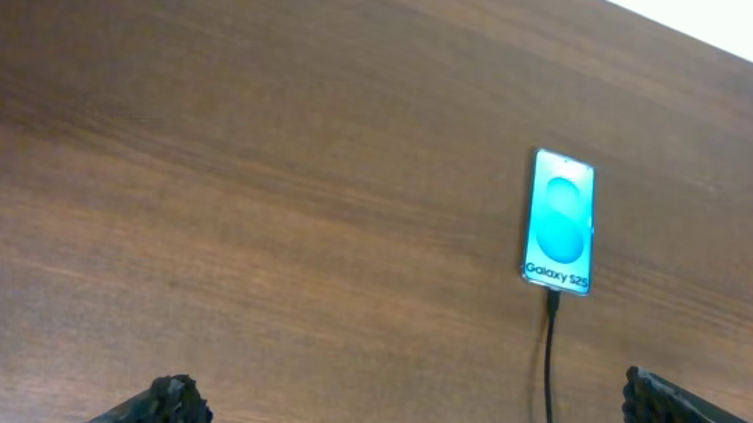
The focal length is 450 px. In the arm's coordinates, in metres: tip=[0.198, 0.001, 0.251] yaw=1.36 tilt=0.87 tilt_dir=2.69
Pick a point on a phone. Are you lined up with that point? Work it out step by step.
Phone: at (557, 267)
Spot straight below the gripper: (319, 410)
Error right in the picture: about 0.209 m
Error up in the picture: about 0.129 m
Picture right, in the arm's axes = (cos(yaw), sin(yaw)) = (cos(1.36), sin(1.36)) = (0.209, 0.978)
Picture up, in the arm's axes = (-sin(yaw), cos(yaw)) = (-0.978, 0.209)
Move = error right * picture right + error up * picture up = 0.209 * (0.209, 0.978) + 0.129 * (-0.978, 0.209) = (-0.082, 0.231) m
New position = tip + move = (0.198, 0.001) + (-0.082, 0.231) = (0.116, 0.232) m
Distance to move = sqrt((-0.082)^2 + 0.231^2) = 0.245 m
Lined up (within 0.02 m)? 0.245 >= 0.02, so no
